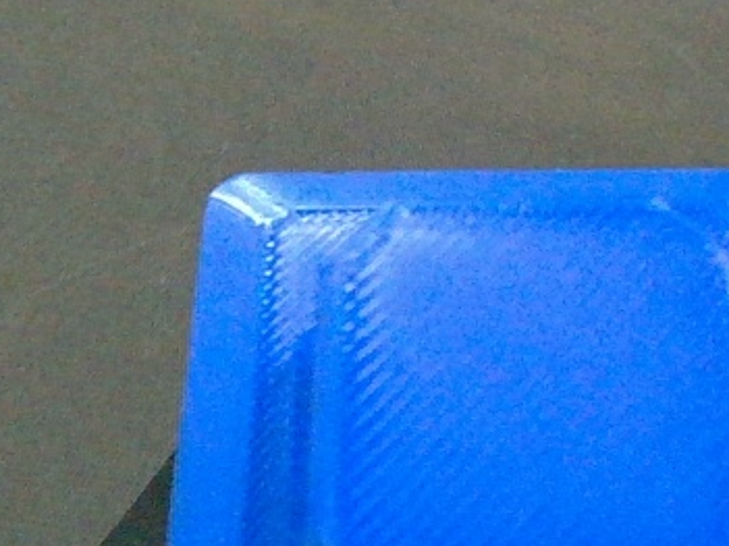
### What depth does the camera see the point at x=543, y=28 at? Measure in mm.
359 mm.

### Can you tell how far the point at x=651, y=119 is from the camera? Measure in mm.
319 mm.

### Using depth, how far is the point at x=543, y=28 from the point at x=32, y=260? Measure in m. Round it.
0.23 m.

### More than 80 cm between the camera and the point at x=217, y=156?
No.

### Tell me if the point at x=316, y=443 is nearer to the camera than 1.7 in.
No.

